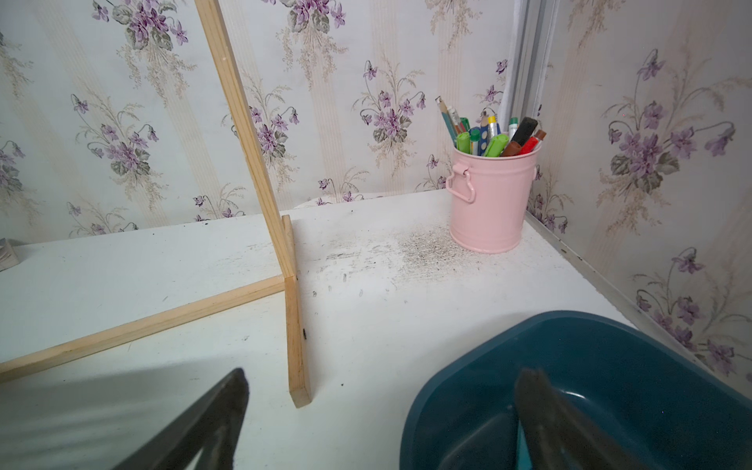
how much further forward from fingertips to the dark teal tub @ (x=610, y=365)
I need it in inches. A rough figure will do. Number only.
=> 2
